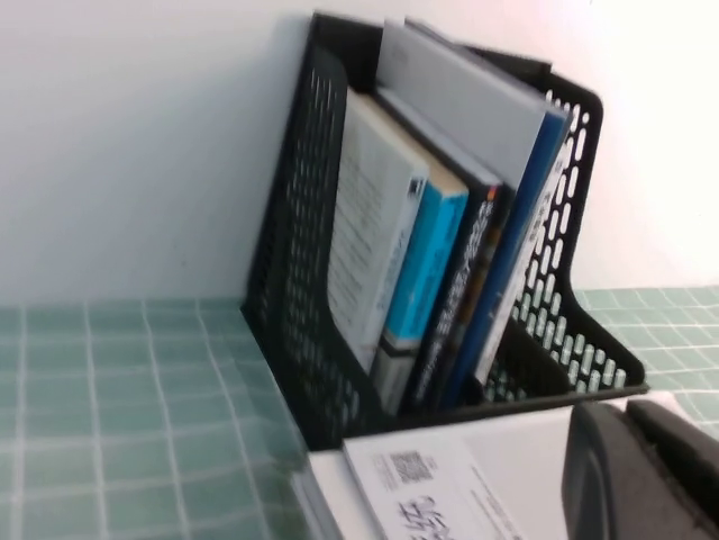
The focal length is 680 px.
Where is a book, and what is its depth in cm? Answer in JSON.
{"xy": [383, 173], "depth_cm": 41.9}
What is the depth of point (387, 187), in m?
0.417
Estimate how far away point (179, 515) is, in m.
0.442
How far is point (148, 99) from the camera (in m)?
0.522
